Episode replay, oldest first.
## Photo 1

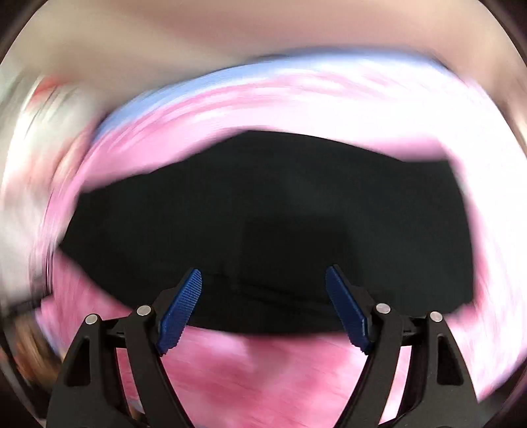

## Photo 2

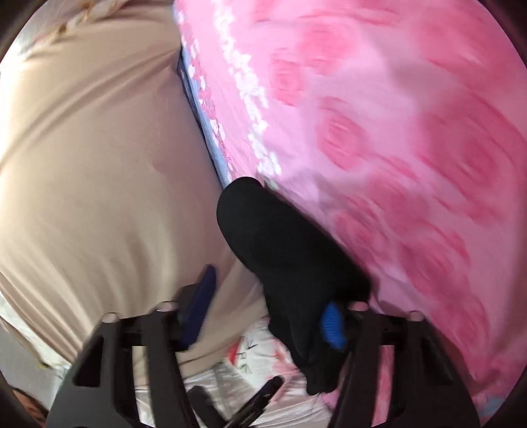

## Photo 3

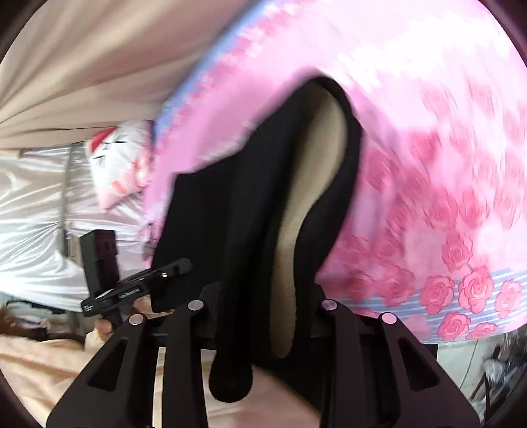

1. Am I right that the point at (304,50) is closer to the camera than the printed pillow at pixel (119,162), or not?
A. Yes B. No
A
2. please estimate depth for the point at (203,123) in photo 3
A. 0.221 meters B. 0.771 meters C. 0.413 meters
C
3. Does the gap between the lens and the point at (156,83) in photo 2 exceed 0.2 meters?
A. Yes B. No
A
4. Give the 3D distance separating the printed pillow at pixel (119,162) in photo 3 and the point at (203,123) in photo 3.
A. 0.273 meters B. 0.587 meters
B
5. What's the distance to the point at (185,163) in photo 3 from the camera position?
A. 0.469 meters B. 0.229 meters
A
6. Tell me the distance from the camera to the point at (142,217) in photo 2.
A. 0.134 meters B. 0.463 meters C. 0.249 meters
B
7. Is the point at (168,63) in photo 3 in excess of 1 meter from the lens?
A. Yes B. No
B
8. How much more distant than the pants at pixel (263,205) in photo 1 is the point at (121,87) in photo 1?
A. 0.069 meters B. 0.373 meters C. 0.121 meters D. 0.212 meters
D
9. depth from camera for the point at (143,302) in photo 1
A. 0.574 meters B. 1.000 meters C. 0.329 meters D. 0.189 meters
D
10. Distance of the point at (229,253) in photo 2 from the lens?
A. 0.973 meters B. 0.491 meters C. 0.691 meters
C
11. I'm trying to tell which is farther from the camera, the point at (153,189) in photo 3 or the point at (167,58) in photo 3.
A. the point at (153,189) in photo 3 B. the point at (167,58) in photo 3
A
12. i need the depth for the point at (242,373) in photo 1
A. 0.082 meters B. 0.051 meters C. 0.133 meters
C
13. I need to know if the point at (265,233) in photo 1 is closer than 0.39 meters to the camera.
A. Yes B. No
A
